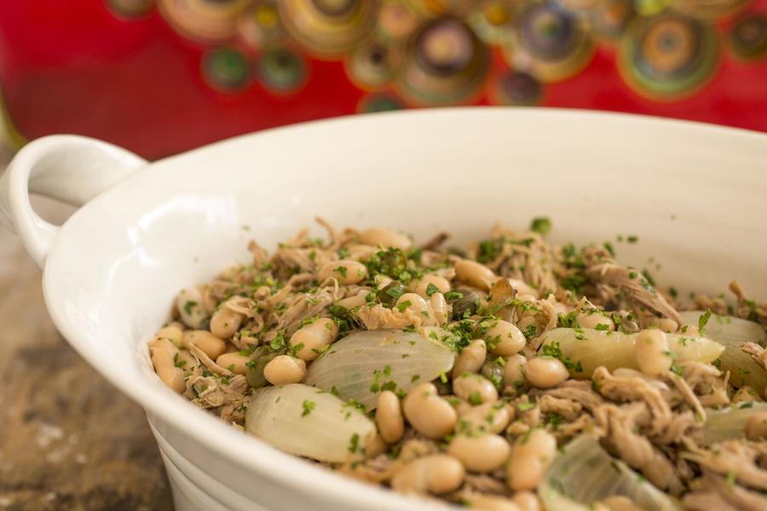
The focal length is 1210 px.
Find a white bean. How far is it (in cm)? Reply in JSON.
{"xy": [429, 475], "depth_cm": 24.8}
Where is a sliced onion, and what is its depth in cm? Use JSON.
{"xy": [621, 348], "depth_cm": 28.4}
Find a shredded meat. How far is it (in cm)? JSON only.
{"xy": [627, 283], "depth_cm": 33.2}
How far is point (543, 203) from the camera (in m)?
0.372
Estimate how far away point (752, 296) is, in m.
0.344
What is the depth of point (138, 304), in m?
0.316
